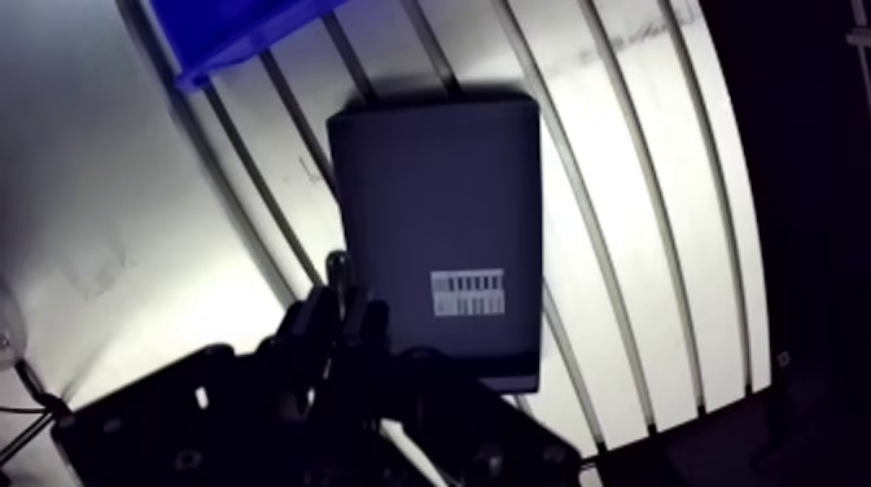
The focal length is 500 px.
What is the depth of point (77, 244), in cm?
35.9
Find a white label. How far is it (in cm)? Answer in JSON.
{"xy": [467, 292], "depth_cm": 35.0}
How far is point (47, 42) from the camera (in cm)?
28.4
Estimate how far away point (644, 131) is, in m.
0.30
